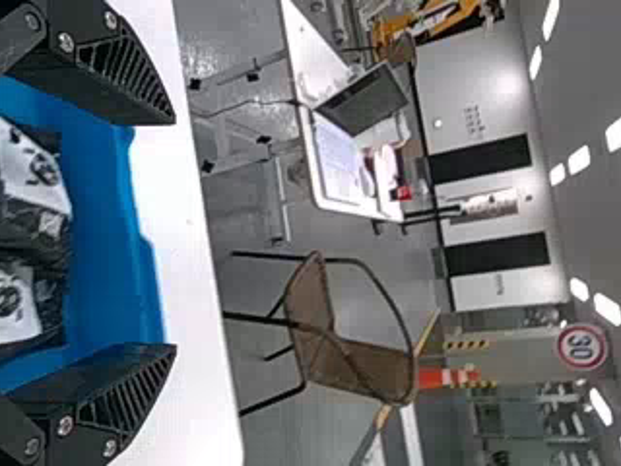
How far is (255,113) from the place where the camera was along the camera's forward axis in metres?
2.439

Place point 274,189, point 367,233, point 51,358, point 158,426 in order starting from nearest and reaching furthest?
1. point 51,358
2. point 158,426
3. point 274,189
4. point 367,233

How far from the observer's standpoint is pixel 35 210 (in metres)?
0.276

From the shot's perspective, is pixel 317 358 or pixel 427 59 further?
pixel 427 59

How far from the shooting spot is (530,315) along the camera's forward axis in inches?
341.42

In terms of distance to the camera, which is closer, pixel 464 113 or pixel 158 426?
pixel 158 426

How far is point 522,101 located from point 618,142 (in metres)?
3.448

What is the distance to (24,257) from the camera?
27.3 cm

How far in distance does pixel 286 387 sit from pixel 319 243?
1.115m

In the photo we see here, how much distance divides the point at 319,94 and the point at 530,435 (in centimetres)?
1011.7

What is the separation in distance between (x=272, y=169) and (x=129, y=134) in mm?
2080

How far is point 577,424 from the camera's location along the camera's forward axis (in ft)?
28.086

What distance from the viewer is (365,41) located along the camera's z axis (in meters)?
5.484

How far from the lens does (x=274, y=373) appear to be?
84.01 inches

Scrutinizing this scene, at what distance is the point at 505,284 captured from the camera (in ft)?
28.452

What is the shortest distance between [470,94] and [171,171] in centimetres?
862.7

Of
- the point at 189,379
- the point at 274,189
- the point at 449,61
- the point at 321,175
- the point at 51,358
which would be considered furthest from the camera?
the point at 449,61

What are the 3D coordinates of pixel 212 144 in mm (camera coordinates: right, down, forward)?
(-447, -406, 1945)

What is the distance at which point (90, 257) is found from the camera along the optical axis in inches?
13.41

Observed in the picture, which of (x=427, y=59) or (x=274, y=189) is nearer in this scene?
(x=274, y=189)

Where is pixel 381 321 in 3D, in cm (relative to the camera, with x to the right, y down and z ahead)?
(74.5, 92.3, 439.1)

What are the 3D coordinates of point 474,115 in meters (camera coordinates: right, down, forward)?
(3.212, -2.302, 8.099)

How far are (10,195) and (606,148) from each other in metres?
6.320
